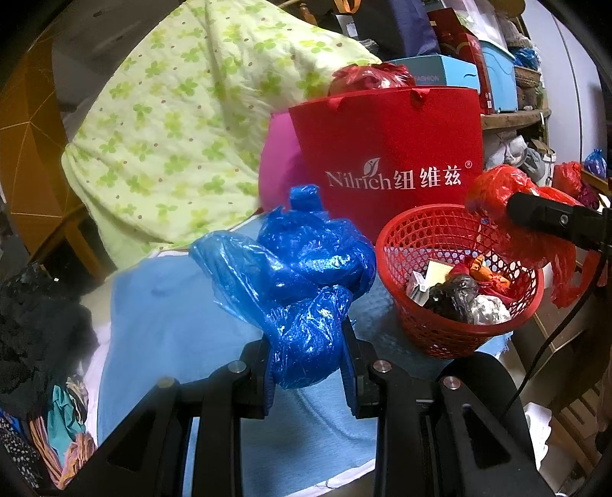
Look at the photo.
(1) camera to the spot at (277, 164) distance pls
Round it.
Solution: 0.60 metres
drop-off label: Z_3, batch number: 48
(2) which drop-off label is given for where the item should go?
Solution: Z_3
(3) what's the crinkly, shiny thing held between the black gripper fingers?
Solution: a plastic bag
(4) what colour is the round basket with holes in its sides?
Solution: red
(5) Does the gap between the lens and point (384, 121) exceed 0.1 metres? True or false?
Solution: True
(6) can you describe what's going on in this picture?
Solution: a black gripper holds a crumpled blue plastic bag over a blue sheet, with a red basket of odds and ends and a big red nilrich bag behind it in a cluttered room.
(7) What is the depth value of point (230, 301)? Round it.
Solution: 0.10 metres
